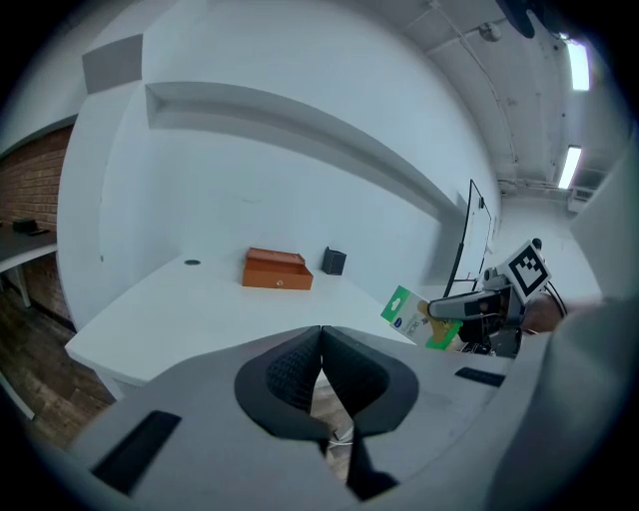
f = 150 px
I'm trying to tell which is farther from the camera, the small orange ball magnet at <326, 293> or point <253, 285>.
can't see any small orange ball magnet
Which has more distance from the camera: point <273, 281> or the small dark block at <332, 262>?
small dark block at <332, 262>
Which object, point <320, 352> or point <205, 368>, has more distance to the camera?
point <320, 352>
